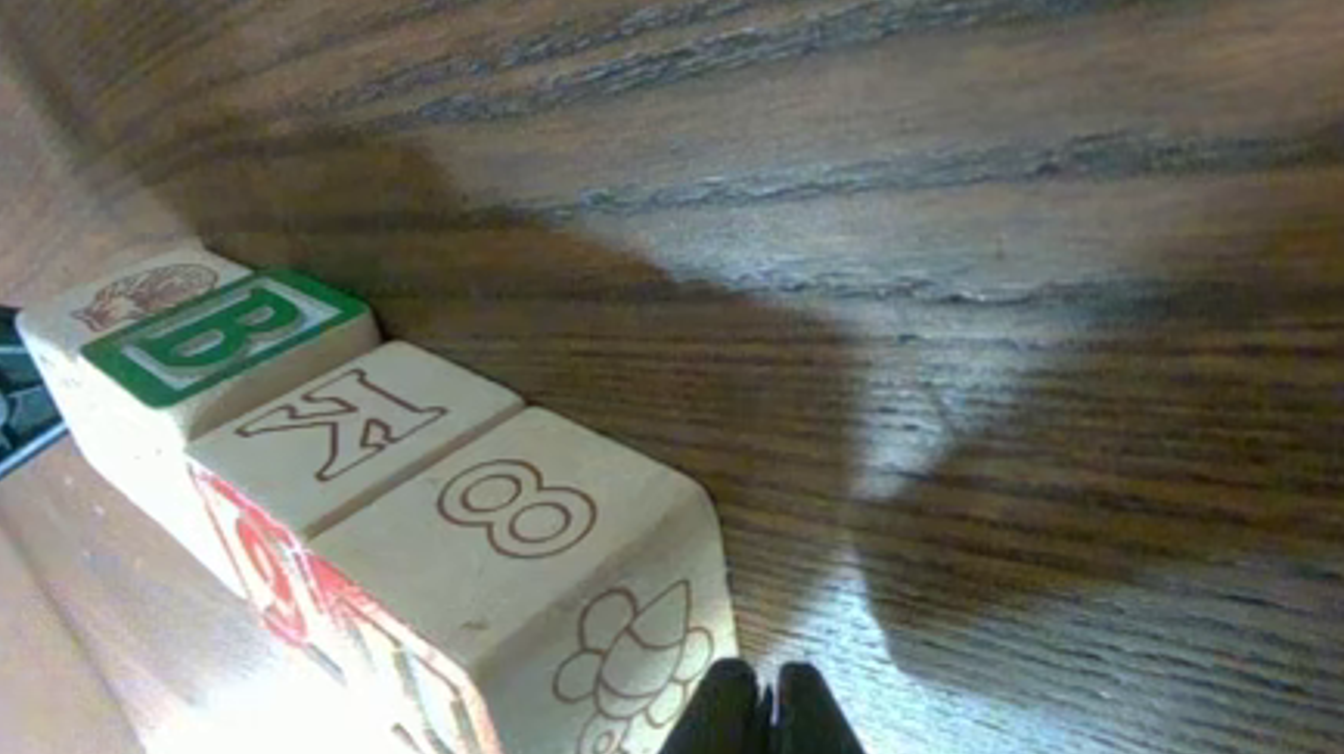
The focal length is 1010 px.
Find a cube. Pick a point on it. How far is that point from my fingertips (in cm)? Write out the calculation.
Where the fingertips would meet: at (755, 710), depth ≈ 9.5 cm
Cube: at (523, 578), depth ≈ 9.1 cm
Ahead = object depth - fingertip depth = 9.1 - 9.5 = -0.4 cm
Right of the fingertips ≈ -2.1 cm
Down from the fingertips ≈ -1.3 cm
Distance = sqrt(ahead^2 + right^2 + down^2) = sqrt((-0.4)^2 + (-2.1)^2 + (-1.3)^2) = 2.5 cm
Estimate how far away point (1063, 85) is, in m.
0.061
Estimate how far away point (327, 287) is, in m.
0.144
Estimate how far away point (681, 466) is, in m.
0.107
